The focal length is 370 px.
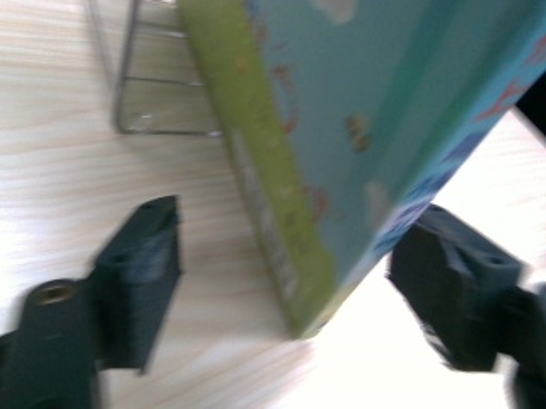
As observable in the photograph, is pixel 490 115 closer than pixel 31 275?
Yes

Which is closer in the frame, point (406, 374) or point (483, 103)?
point (483, 103)

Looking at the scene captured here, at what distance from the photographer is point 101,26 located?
0.240 metres

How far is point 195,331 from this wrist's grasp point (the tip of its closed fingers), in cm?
7.2

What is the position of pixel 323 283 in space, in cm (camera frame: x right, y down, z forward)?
(1.8, 2.8, 13.3)

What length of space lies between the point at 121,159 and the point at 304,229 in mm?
108

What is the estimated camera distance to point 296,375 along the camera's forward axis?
164mm

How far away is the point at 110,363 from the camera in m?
0.074

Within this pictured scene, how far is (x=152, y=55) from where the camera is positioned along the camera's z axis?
0.245 meters

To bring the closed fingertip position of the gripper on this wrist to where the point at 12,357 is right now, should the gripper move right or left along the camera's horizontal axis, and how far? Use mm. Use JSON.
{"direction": "left", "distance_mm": 42}

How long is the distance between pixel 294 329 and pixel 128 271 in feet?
0.393

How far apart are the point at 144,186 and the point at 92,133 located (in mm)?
41

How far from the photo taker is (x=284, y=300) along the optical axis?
178 millimetres

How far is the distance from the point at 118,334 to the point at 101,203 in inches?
4.41

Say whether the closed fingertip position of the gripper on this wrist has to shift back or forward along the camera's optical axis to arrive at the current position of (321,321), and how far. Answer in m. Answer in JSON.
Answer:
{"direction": "forward", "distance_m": 0.041}

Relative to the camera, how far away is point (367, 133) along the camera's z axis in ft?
0.244

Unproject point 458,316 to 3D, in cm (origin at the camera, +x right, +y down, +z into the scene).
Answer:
(3.8, 2.3, 7.7)

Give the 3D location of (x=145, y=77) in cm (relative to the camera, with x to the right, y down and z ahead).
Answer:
(-8.1, -8.1, 23.0)

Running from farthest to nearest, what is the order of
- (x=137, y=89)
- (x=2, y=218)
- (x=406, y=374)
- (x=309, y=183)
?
(x=137, y=89) → (x=406, y=374) → (x=2, y=218) → (x=309, y=183)

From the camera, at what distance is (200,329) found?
15.7 cm

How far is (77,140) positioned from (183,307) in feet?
0.331

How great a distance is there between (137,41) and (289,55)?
17.0 cm

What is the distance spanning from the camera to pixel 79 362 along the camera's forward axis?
51 millimetres

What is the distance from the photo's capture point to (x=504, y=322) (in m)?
0.074

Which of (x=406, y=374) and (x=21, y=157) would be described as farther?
(x=406, y=374)

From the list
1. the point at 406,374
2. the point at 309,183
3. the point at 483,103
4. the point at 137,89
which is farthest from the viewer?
the point at 137,89

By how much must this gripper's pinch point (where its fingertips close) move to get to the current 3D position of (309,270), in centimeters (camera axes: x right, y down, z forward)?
(1.0, 1.8, 2.8)
